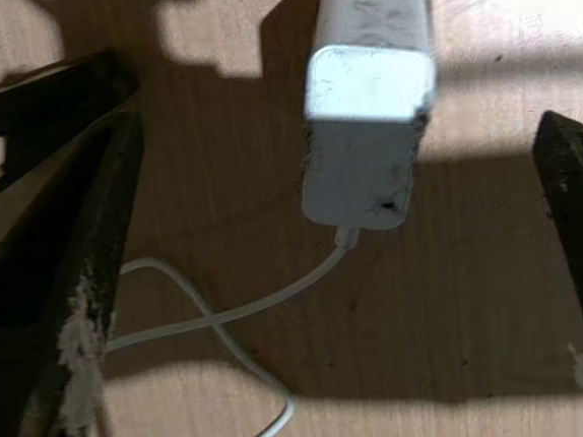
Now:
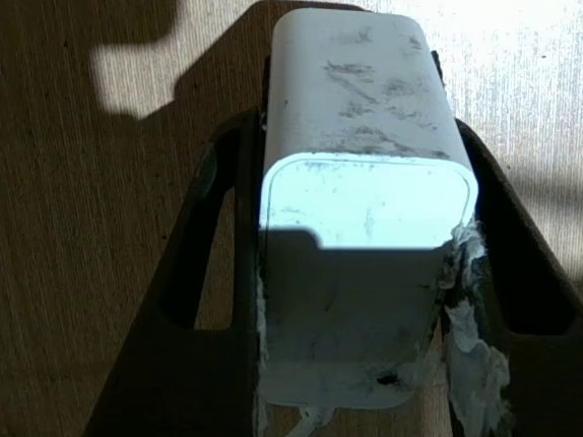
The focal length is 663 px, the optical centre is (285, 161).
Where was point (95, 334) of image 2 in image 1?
[263, 204]
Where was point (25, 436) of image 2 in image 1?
[216, 279]
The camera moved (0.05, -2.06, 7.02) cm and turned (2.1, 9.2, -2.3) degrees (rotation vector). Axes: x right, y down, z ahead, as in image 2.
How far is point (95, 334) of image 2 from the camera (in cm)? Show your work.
Match in image 1: (263, 204)
Lens distortion: small
Corrected for the turn = (263, 204) rotated by (-2.1, -9.2, 2.3) degrees = (152, 226)
Shift in y = 226 - 334 = -108 px
Pixels from centre = 226 - 161 = 65 px
Depth = (focal length × move down - pixels from centre × move ahead) / shift = (663 × (-2.06) - 65 × 7.02) / (-108) = (-1365.78 - 456.3) / (-108) = -1822.08 / (-108) = 16.9 cm
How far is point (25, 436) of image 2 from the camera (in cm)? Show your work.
Match in image 1: (216, 279)
Lens distortion: small
Corrected for the turn = (216, 279) rotated by (-2.1, -9.2, 2.3) degrees = (99, 303)
Shift in y = 303 - 436 = -133 px
Pixels from centre = 303 - 161 = 142 px
Depth = (focal length × move down - pixels from centre × move ahead) / shift = (663 × (-2.06) - 142 × 7.02) / (-133) = (-1365.78 - 996.84) / (-133) = -2362.62 / (-133) = 17.8 cm
